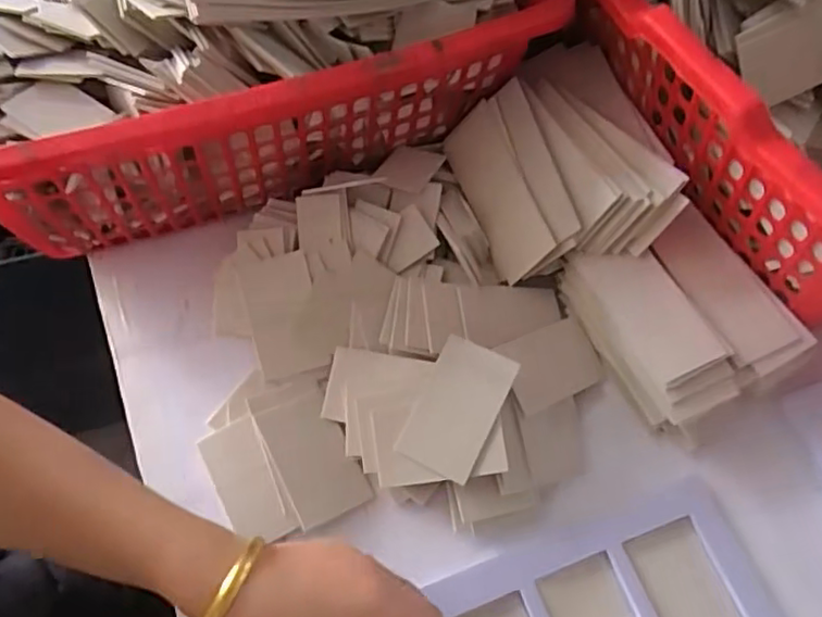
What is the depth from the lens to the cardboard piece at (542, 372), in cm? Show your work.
Edge pixels: (513, 391), (596, 354)
True span across the view ≈ 6.8 cm
Span in the image = √((596 - 513)² + (391 - 354)²) = 91 px
Focal length ≈ 680 px
Depth = focal length × true span / span in the image = 680 × 6.8 / 91 = 50.8 cm
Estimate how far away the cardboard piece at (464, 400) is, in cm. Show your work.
Edge pixels: (487, 348), (426, 469)
True span across the view ≈ 9.1 cm
Span in the image = √((487 - 426)² + (469 - 348)²) = 136 px
Depth = focal length × true span / span in the image = 680 × 9.1 / 136 = 45.5 cm
